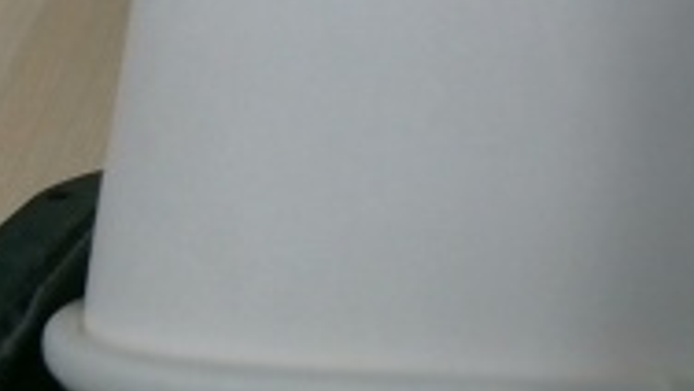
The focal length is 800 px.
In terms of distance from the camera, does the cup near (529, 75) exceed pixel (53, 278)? no
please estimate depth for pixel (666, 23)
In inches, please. Estimated at 2.0 in.
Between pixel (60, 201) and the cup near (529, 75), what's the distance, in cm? Roughly 5.8 cm in a straight line.
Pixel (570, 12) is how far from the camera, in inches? Its depth is about 2.0 in.
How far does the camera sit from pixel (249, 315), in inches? I'd estimate 2.2 in.
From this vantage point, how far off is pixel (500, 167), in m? Pixel (500, 167) sits about 0.050 m away.
